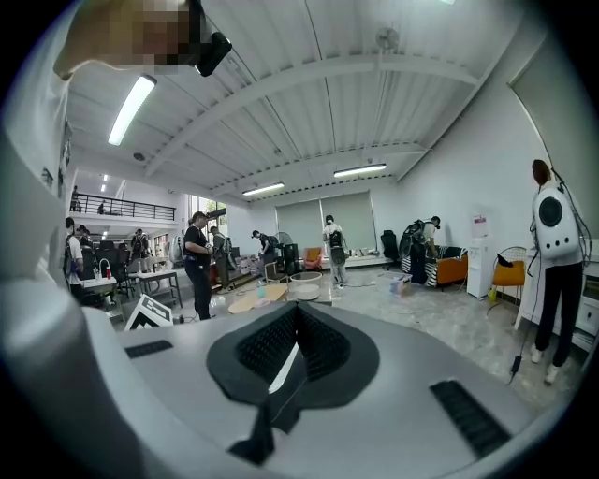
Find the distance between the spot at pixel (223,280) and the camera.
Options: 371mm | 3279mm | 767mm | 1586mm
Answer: 3279mm
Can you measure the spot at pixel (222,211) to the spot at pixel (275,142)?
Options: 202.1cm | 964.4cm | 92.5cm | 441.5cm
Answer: 441.5cm
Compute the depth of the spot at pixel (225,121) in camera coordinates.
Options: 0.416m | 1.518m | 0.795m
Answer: 1.518m
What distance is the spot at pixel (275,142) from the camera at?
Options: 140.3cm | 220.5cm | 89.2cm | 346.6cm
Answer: 220.5cm
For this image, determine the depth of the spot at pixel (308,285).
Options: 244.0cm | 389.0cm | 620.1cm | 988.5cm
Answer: 244.0cm
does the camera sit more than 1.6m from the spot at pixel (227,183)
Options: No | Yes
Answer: Yes
